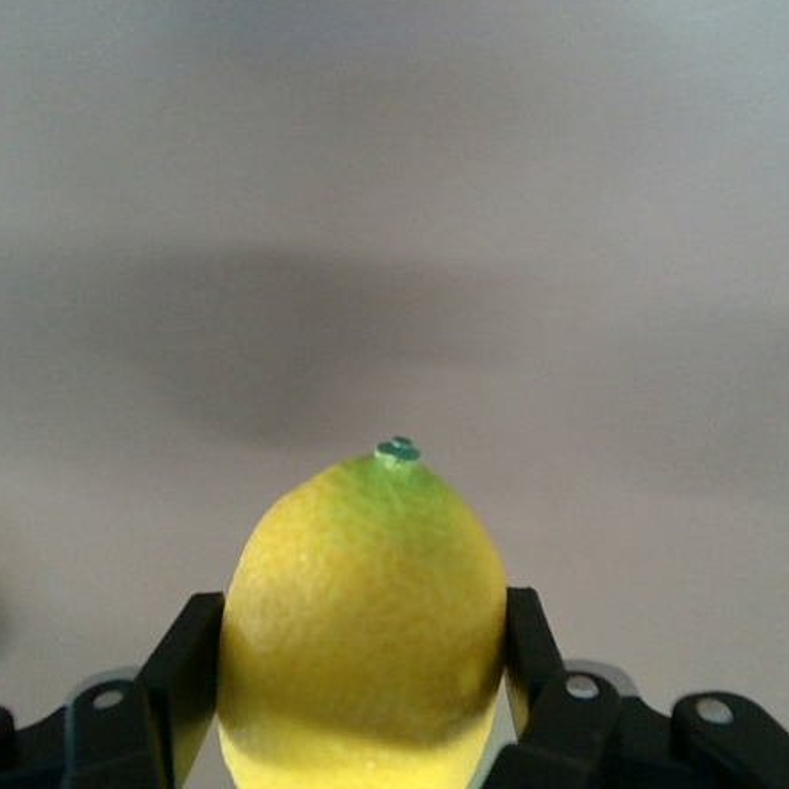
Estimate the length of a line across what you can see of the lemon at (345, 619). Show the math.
Actual size ≈ 5.6 cm
Opposite edges: (224, 619), (504, 619)
Apparent size = 504 − 224 = 280 px
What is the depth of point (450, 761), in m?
0.127
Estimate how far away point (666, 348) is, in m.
0.263
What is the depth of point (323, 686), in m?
0.120
